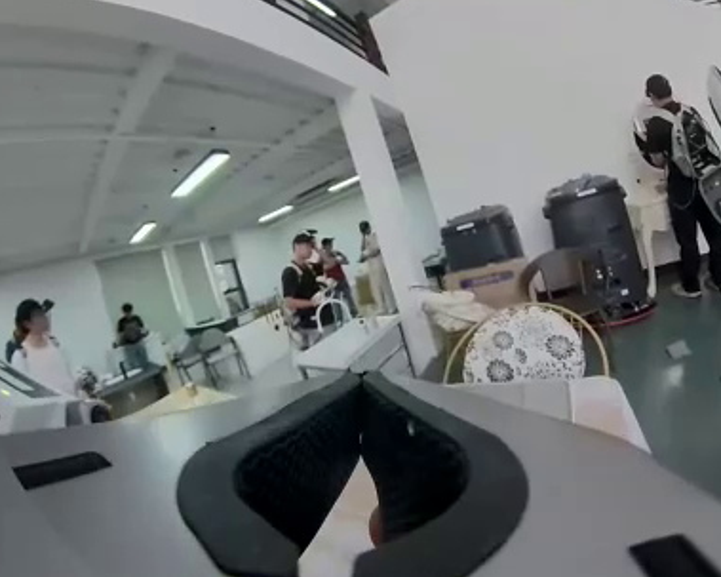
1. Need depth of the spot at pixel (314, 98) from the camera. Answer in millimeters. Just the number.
2282
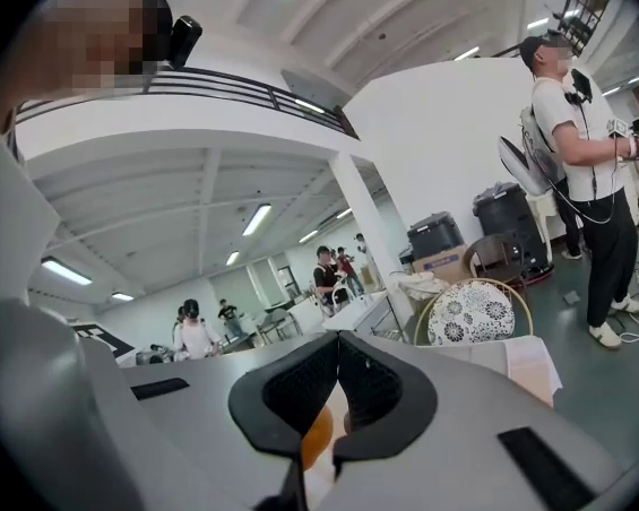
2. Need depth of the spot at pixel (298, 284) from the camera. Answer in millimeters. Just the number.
4808
